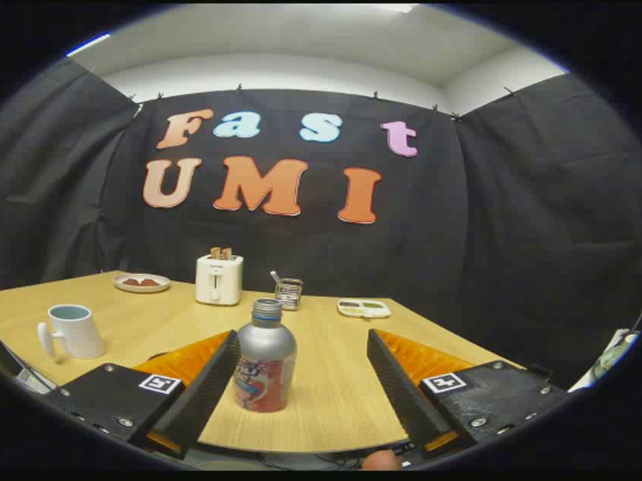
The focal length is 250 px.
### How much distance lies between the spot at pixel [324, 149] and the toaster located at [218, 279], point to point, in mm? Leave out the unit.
746

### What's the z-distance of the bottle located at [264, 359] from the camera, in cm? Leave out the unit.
22.2

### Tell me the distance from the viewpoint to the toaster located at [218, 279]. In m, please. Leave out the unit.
0.711

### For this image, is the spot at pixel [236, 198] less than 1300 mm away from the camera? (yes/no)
yes

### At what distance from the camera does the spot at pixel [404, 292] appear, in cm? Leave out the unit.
98.7

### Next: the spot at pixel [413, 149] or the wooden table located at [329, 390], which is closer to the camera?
wooden table located at [329, 390]

